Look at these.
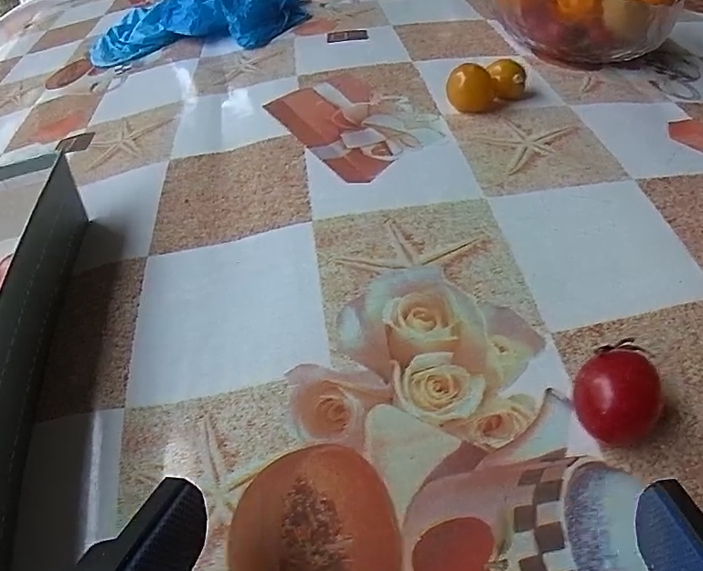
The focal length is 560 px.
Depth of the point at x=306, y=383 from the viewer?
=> 15.1 centimetres.
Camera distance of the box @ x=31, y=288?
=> 16.0 centimetres.
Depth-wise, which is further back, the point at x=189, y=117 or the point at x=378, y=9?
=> The point at x=378, y=9.
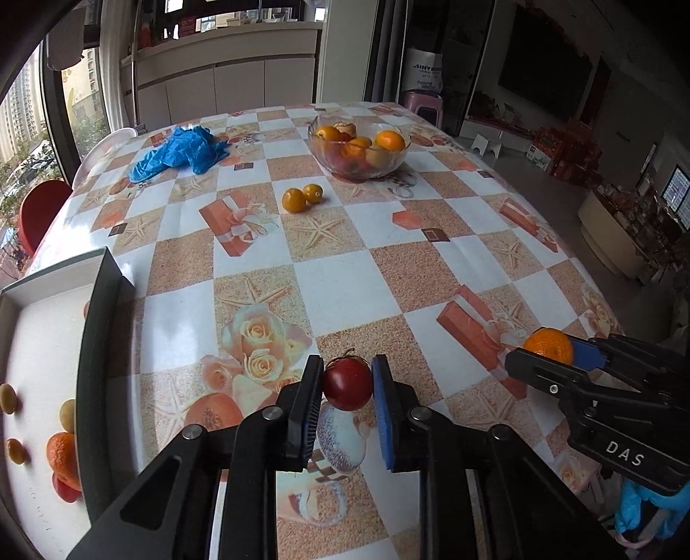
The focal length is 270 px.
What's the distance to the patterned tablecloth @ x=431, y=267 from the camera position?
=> 21.5 centimetres.
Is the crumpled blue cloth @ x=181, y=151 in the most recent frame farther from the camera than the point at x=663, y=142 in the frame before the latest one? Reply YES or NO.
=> YES.
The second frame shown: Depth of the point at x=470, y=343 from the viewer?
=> 17.4 centimetres.
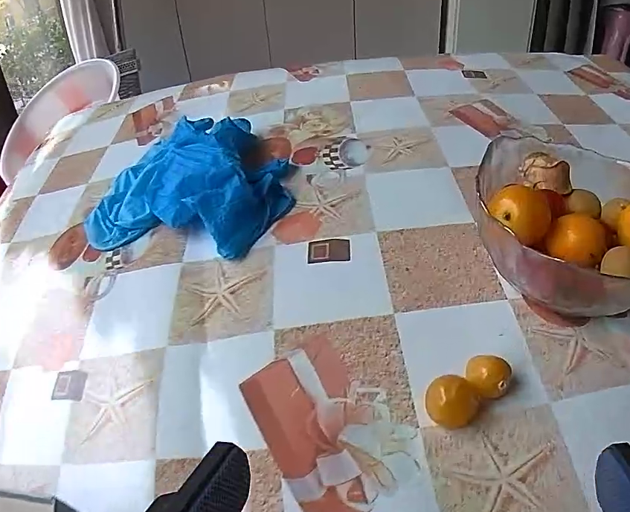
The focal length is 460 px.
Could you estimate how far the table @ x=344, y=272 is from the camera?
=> 25.9 centimetres.
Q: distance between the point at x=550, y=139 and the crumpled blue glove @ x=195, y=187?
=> 28.5 centimetres.
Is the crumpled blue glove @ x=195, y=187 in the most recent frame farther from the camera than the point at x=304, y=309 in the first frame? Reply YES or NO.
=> YES.
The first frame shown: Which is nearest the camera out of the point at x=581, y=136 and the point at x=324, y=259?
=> The point at x=324, y=259.
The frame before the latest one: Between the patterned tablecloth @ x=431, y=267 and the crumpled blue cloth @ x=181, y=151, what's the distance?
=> 33.0 centimetres.
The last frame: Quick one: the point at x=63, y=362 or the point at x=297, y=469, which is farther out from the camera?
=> The point at x=63, y=362.
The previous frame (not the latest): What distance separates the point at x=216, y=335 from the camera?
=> 15.7 centimetres.
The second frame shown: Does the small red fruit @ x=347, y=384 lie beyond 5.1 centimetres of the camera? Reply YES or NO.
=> YES.
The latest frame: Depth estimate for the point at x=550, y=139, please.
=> 34.6 centimetres.
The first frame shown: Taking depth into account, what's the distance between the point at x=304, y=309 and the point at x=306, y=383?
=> 2.7 centimetres.
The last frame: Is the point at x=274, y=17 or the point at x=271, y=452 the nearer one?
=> The point at x=271, y=452.
